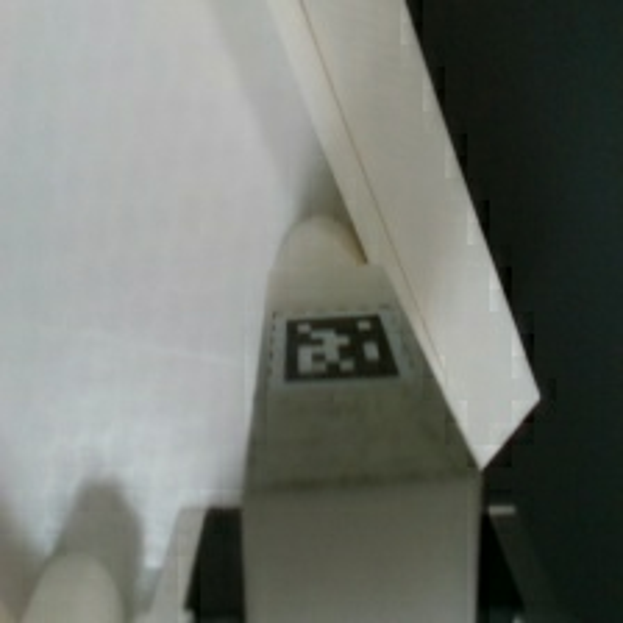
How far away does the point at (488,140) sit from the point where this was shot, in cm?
14.3
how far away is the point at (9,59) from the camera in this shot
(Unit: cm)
13.1
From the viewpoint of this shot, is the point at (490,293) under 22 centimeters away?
yes
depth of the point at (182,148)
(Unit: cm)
13.8
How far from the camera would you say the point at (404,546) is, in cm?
6.0
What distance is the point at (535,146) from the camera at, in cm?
14.4
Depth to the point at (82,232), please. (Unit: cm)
14.1
